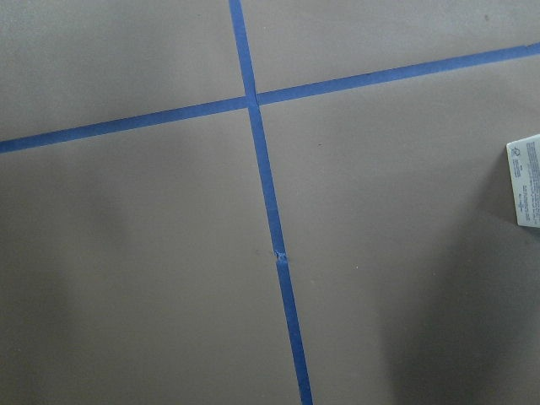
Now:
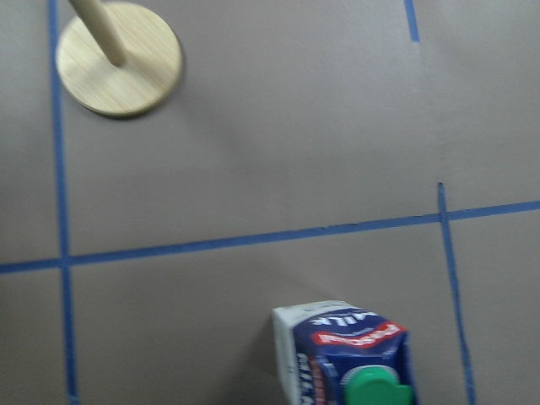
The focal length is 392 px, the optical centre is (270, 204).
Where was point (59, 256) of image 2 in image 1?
[245, 94]
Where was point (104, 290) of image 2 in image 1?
[302, 131]
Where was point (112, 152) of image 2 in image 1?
out of view
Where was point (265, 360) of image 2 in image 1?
[499, 204]
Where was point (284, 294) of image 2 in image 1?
[519, 124]
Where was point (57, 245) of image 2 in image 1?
[242, 82]
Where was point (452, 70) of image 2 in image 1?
out of view
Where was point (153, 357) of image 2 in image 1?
[367, 205]
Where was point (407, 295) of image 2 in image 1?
out of view
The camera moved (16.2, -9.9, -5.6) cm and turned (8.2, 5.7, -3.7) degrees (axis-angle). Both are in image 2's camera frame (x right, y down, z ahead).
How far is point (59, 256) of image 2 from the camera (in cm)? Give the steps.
In image 1: (245, 94)
Lens distortion: small
With the camera's turn undone = (245, 94) rotated by (-8.2, -5.7, 3.7) degrees = (212, 149)
Disparity in x = 212 - 59 = 153 px
Pixels from centre = 212 - 270 = -58 px
Depth = (focal length × move right - pixels from centre × move ahead) / disparity = (392 × 16.2 - (-58) × (-5.6)) / 153 = (6350.4 - 324.8) / 153 = 6025.6 / 153 = 39.4 cm
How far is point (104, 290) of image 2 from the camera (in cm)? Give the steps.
In image 1: (302, 131)
Lens distortion: small
With the camera's turn undone = (302, 131) rotated by (-8.2, -5.7, 3.7) degrees = (265, 189)
Disparity in x = 265 - 104 = 161 px
Pixels from centre = 265 - 270 = -5 px
Depth = (focal length × move right - pixels from centre × move ahead) / disparity = (392 × 16.2 - (-5) × (-5.6)) / 161 = (6350.4 - 28) / 161 = 6322.4 / 161 = 39.3 cm
